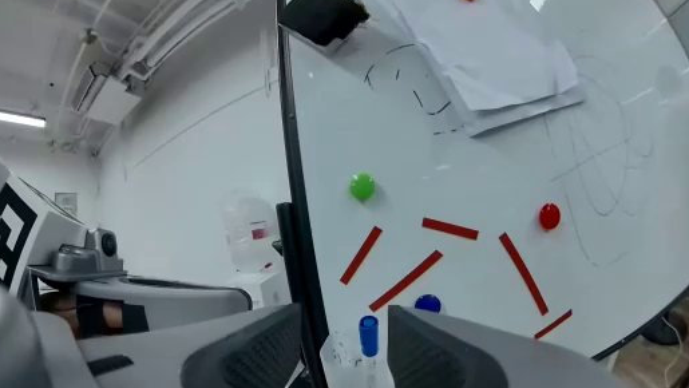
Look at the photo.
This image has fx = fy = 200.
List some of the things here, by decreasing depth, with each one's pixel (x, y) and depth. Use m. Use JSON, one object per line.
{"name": "green round magnet", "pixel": [361, 185], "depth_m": 0.220}
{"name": "red magnetic strip", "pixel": [431, 260], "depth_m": 0.209}
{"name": "red magnetic strip", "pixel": [438, 225], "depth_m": 0.207}
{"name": "blue round magnet", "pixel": [430, 303], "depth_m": 0.202}
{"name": "blue round magnet", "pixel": [368, 325], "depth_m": 0.158}

